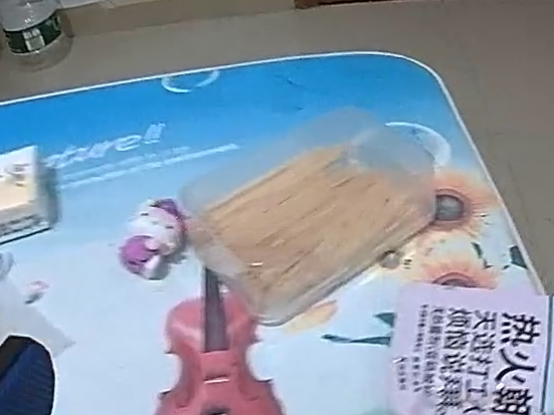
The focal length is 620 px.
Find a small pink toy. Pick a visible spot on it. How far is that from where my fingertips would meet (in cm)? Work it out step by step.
Where the fingertips would meet: at (317, 327), depth ~ 12.9 cm
Small pink toy: at (156, 242), depth ~ 24.1 cm
Ahead = object depth - fingertip depth = 24.1 - 12.9 = 11.2 cm
Right of the fingertips ~ -6.4 cm
Down from the fingertips ~ -0.3 cm
Total distance = sqrt(ahead**2 + right**2 + down**2) = sqrt(11.2**2 + (-6.4)**2 + (-0.3)**2) = 12.9 cm
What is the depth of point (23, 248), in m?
0.264
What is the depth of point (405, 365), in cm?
19.5
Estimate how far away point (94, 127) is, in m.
0.338
